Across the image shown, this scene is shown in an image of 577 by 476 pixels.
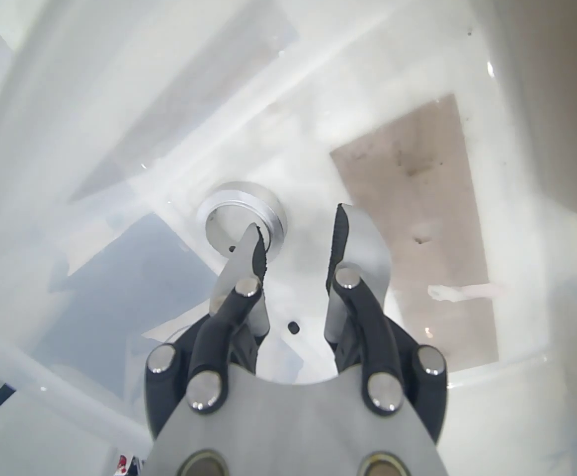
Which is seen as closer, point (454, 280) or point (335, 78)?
point (335, 78)

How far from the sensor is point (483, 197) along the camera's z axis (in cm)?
11.6

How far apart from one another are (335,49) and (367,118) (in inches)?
1.22

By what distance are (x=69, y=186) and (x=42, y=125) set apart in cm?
3.5

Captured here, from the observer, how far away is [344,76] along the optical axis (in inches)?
3.82

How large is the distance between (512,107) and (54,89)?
0.220 metres

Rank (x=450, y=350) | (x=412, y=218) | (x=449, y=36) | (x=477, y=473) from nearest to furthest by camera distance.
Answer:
1. (x=449, y=36)
2. (x=412, y=218)
3. (x=450, y=350)
4. (x=477, y=473)

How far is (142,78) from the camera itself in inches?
4.21

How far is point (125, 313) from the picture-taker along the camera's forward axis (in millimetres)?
203

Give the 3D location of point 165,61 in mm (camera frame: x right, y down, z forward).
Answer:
(-55, -79, 102)

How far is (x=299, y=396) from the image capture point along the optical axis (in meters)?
0.059

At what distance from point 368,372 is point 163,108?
0.137 metres

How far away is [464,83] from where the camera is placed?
0.092 metres

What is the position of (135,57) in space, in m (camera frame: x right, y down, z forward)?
(-0.070, -0.082, 0.102)

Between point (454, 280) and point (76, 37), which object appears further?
point (454, 280)

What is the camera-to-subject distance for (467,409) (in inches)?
9.10

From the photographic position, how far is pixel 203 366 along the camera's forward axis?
0.064 m
